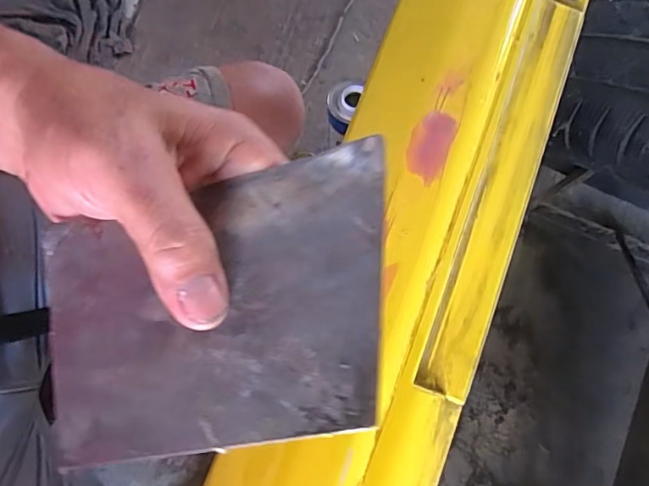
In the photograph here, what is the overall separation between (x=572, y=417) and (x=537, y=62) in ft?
2.511

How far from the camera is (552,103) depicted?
0.951ft

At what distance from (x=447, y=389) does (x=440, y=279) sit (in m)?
0.053

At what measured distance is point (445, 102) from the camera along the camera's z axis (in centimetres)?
27.9

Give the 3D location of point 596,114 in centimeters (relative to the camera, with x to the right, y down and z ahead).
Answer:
(24.5, -11.5, 47.1)

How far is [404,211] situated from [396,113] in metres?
0.058

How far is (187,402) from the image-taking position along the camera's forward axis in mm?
171

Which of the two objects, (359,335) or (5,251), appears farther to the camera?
(5,251)

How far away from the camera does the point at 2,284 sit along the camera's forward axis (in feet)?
1.341

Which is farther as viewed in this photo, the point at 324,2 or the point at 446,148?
the point at 324,2

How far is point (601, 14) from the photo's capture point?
488mm

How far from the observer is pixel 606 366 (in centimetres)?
90.5

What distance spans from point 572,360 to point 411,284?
79.3cm

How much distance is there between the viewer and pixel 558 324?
936 millimetres

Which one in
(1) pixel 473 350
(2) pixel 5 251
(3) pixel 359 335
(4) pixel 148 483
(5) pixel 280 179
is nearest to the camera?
(3) pixel 359 335

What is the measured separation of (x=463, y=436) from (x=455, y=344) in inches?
26.96

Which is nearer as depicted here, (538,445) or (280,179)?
(280,179)

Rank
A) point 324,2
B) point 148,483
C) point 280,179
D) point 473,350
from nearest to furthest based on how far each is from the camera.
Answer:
1. point 280,179
2. point 473,350
3. point 148,483
4. point 324,2

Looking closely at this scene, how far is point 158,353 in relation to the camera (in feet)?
0.594

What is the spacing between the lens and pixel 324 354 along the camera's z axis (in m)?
0.164

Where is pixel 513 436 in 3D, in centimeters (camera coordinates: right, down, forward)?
(32.0, 32.9, 86.3)

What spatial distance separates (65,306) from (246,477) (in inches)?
4.43

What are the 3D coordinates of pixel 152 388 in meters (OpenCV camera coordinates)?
(-0.060, 0.050, 0.176)
